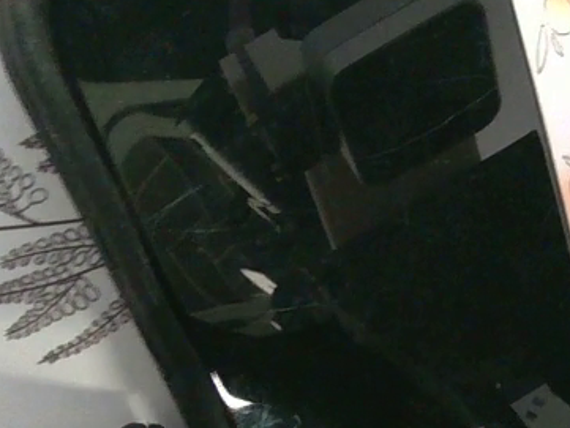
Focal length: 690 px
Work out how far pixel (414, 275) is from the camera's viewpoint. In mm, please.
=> 102 millimetres, roughly.
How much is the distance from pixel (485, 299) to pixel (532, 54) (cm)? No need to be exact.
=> Somewhere around 6 centimetres.
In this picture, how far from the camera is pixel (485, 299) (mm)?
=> Somewhere near 110 millimetres.
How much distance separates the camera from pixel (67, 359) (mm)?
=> 93 millimetres, roughly.
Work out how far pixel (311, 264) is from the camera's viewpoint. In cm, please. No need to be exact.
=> The camera is 9 centimetres from pixel (311, 264).
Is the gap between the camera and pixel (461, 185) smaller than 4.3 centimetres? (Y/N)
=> N.
